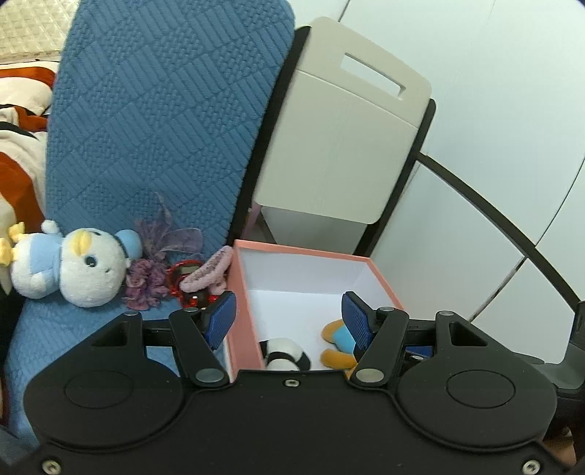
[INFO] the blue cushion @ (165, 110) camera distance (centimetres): 33
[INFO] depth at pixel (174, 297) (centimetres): 48
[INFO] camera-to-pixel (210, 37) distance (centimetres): 29
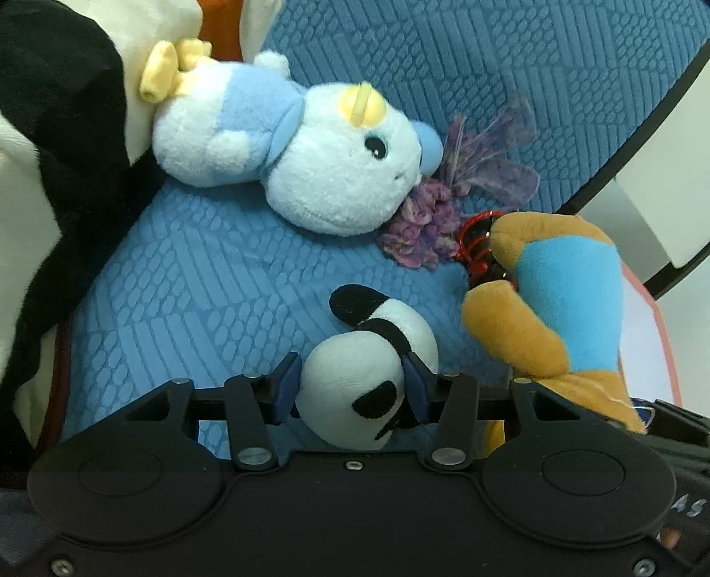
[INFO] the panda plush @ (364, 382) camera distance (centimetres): 13
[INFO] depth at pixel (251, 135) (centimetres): 19
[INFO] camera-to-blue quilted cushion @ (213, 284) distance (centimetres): 22
